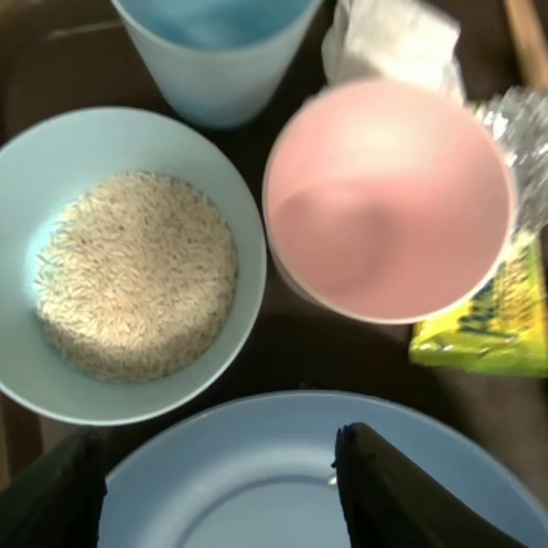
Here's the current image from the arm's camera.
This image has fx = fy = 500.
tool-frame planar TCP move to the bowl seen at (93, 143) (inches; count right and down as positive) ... [-2, -1]
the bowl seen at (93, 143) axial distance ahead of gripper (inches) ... 5
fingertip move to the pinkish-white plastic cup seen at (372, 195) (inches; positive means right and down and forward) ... [+3, +0, +5]
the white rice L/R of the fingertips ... left
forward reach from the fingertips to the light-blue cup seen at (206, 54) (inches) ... 4
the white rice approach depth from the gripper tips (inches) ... 5
